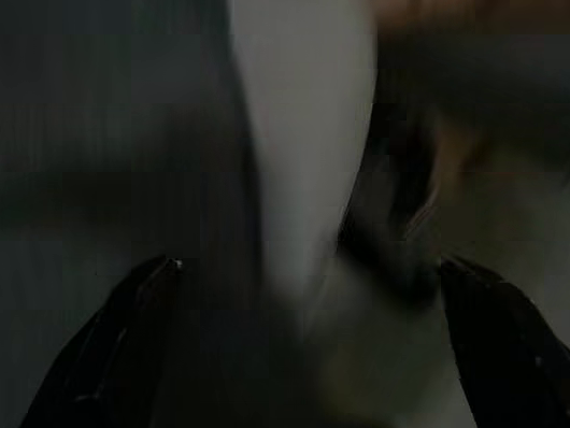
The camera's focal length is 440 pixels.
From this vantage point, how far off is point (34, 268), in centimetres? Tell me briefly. Point (34, 268) appears at a camera distance of 10.5 cm.
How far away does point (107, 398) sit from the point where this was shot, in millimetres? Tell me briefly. Looking through the camera, point (107, 398) is about 69 mm away.
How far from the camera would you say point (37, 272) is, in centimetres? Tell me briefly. Point (37, 272) sits 10.5 cm from the camera.
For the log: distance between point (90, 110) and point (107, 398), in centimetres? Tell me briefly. The distance from point (90, 110) to point (107, 398) is 7.8 cm.
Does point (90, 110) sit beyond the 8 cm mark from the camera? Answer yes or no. yes
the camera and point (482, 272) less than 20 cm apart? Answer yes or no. yes
